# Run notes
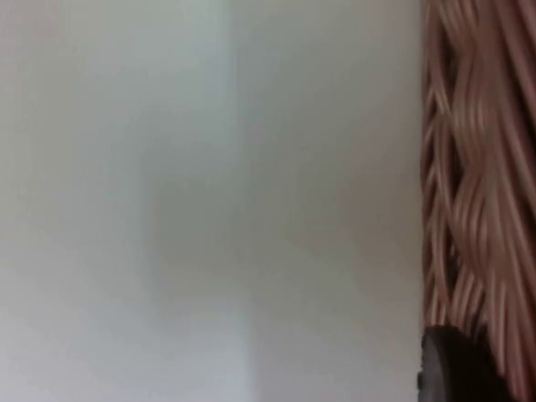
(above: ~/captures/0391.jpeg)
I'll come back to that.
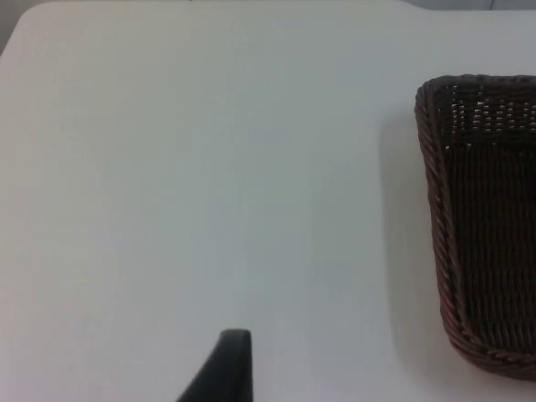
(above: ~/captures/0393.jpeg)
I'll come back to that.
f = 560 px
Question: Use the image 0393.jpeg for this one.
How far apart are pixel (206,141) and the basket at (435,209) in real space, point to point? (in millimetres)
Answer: 244

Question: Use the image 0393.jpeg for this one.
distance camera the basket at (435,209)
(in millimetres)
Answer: 427

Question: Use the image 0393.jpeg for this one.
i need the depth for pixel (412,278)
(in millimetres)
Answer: 460

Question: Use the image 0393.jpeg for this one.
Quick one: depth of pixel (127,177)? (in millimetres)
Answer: 532

